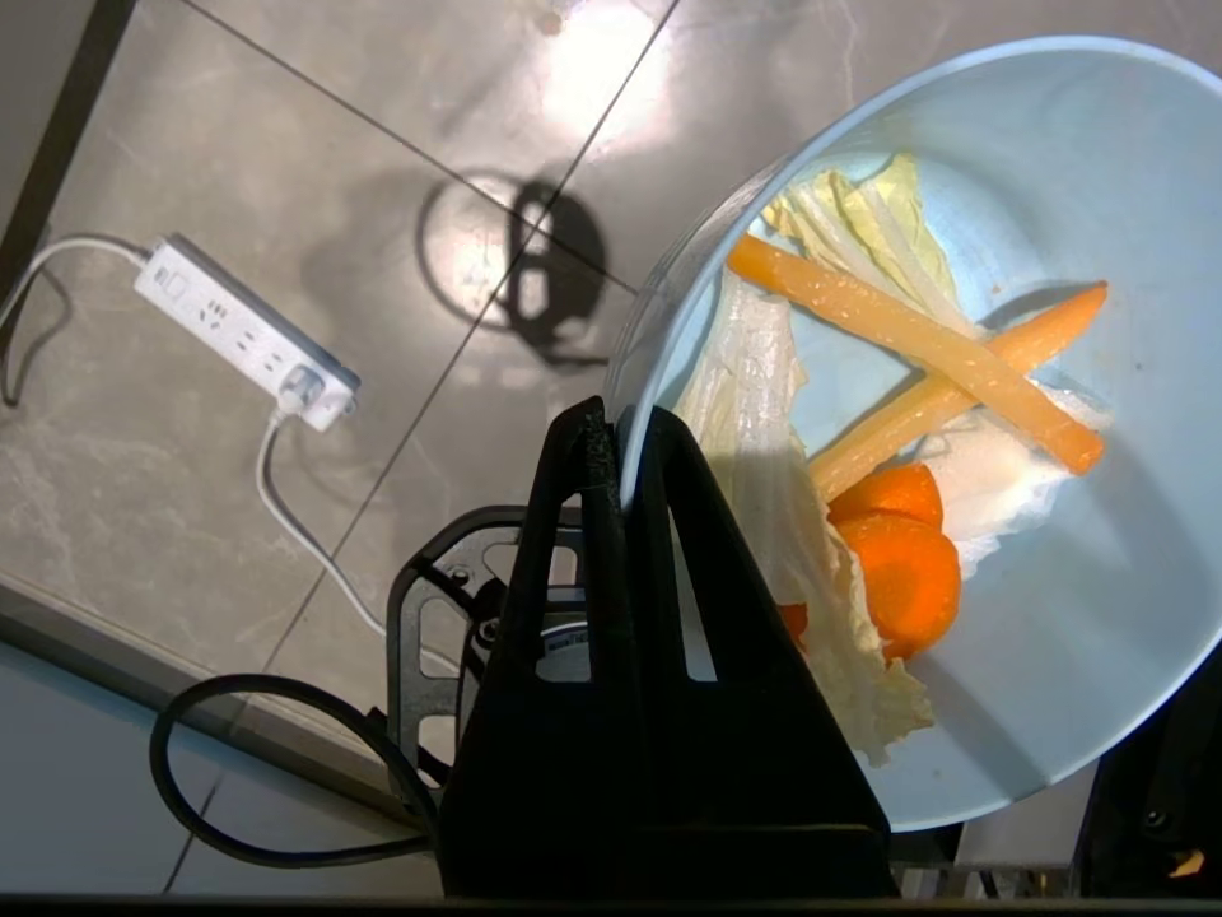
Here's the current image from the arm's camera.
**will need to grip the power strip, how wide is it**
Approximately 64 mm

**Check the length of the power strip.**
Approximately 217 mm

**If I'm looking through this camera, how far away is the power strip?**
Approximately 728 mm

